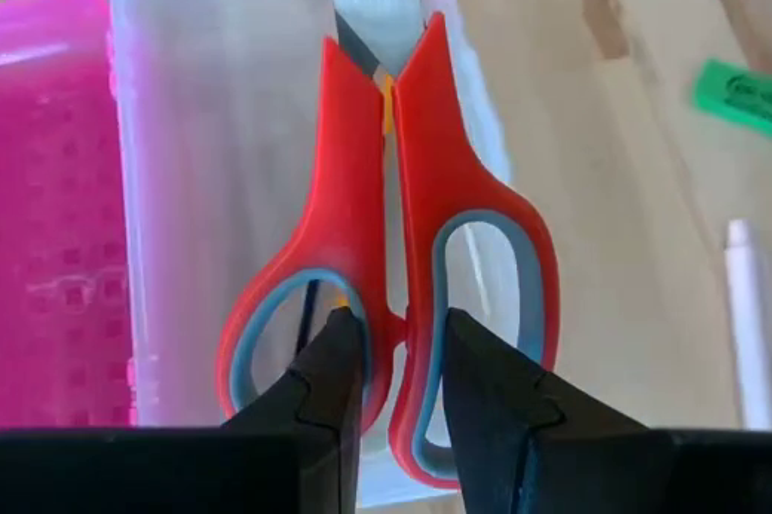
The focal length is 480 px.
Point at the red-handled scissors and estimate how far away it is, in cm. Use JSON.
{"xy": [453, 193], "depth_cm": 8.8}
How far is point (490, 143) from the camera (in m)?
0.191
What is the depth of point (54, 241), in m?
0.193
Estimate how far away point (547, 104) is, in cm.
19.1
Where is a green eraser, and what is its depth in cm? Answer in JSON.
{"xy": [740, 95], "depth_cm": 18.3}
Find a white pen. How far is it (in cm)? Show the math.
Pixel: (753, 334)
Edges: (732, 327), (767, 323)
Apparent span = sqrt((767 - 732)^2 + (327 - 323)^2) = 35 px
Real span ≈ 1.2 cm
Distance = focal length * real span / apparent span = 480 * 1.2 / 35 = 16.5 cm
